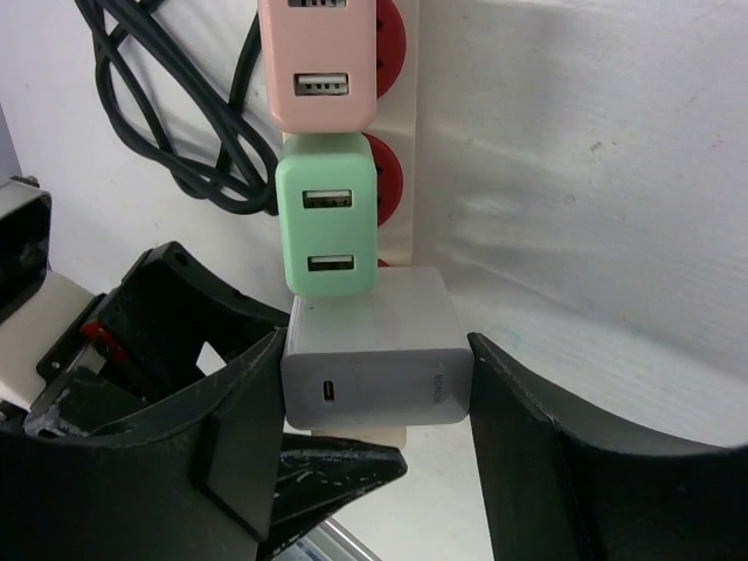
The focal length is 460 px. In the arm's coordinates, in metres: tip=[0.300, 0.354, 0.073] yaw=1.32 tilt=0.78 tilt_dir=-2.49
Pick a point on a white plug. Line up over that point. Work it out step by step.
White plug: pixel (380, 357)
Going straight down, the gripper lands at: (379, 343)
Offset right in the picture ≈ 0.016 m
Offset up in the picture ≈ 0.010 m, ignoring height (the point only appears below the landing spot because of the viewpoint)
Picture right, in the arm's axes = (cos(yaw), sin(yaw)) = (cos(1.32), sin(1.32)) = (0.248, 0.969)
Picture up, in the arm's axes = (-sin(yaw), cos(yaw)) = (-0.969, 0.248)
Move = offset right · picture right + offset up · picture up = 0.016 · (0.248, 0.969) + 0.010 · (-0.969, 0.248) = (-0.006, 0.018) m
Target = tip + move = (0.300, 0.354) + (-0.006, 0.018) = (0.294, 0.372) m
Distance to move = √((-0.006)² + 0.018²) = 0.019 m
Lined up before moving (within 0.02 m)? 0.019 < 0.02, so yes
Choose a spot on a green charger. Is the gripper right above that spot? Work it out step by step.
Green charger: pixel (325, 175)
Going straight down, the gripper lands at: (379, 343)
Offset right in the picture ≈ -0.003 m
Offset up in the picture ≈ 0.056 m
Picture right, in the arm's axes = (cos(yaw), sin(yaw)) = (cos(1.32), sin(1.32)) = (0.248, 0.969)
Picture up, in the arm's axes = (-sin(yaw), cos(yaw)) = (-0.969, 0.248)
Move = offset right · picture right + offset up · picture up = -0.003 · (0.248, 0.969) + 0.056 · (-0.969, 0.248) = (-0.055, 0.011) m
Target = tip + move = (0.300, 0.354) + (-0.055, 0.011) = (0.245, 0.365) m
Distance to move = √((-0.055)² + 0.011²) = 0.056 m
Lined up (within 0.02 m)? 0.056 ≥ 0.02, so no
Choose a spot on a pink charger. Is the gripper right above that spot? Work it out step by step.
Pink charger: pixel (318, 41)
Going straight down, the gripper lands at: (379, 343)
Offset right in the picture ≈ -0.005 m
Offset up in the picture ≈ 0.087 m
Picture right, in the arm's axes = (cos(yaw), sin(yaw)) = (cos(1.32), sin(1.32)) = (0.248, 0.969)
Picture up, in the arm's axes = (-sin(yaw), cos(yaw)) = (-0.969, 0.248)
Move = offset right · picture right + offset up · picture up = -0.005 · (0.248, 0.969) + 0.087 · (-0.969, 0.248) = (-0.086, 0.017) m
Target = tip + move = (0.300, 0.354) + (-0.086, 0.017) = (0.214, 0.371) m
Distance to move = √((-0.086)² + 0.017²) = 0.088 m
Lined up (within 0.02 m)? 0.088 ≥ 0.02, so no
